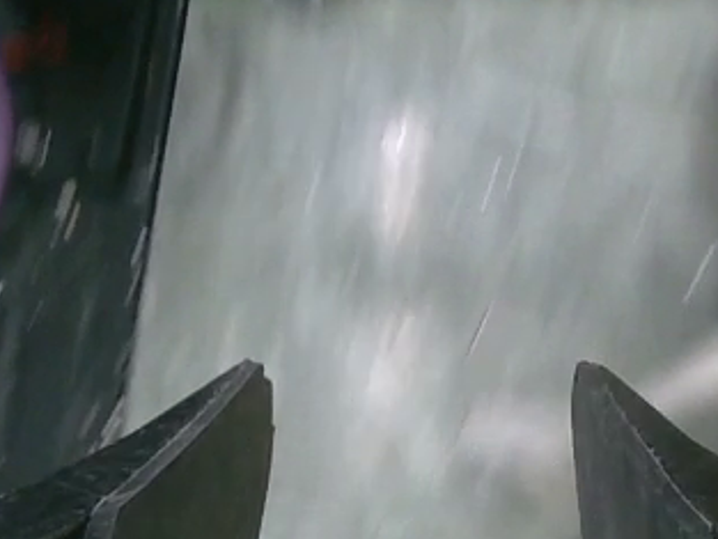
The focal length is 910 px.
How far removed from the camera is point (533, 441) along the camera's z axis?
0.290 metres

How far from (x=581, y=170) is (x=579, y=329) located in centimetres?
5.7

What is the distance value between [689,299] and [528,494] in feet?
0.272

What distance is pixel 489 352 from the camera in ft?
0.992

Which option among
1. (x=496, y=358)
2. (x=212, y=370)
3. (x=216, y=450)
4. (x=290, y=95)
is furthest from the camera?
(x=290, y=95)

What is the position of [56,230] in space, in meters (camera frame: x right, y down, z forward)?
(-0.116, -0.015, 0.362)

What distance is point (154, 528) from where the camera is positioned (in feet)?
0.318

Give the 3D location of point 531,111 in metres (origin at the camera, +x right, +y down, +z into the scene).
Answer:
(0.063, -0.057, 0.324)

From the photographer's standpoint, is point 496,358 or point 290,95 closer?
point 496,358

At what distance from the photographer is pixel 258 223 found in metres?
0.341

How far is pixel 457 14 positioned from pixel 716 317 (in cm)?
15.0

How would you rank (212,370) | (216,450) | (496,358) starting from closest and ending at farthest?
(216,450), (496,358), (212,370)

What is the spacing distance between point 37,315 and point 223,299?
0.242 ft

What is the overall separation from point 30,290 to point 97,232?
0.033 m

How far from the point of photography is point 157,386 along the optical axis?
333mm

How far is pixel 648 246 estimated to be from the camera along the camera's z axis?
0.297 metres

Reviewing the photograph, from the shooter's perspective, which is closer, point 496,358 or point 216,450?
point 216,450

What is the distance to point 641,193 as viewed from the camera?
0.995 feet

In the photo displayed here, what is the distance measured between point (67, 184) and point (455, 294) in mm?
162

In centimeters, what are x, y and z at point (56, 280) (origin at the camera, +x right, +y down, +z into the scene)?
(-11.4, 0.4, 35.5)

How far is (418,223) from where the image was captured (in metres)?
0.323

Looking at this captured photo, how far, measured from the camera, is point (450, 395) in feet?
0.990
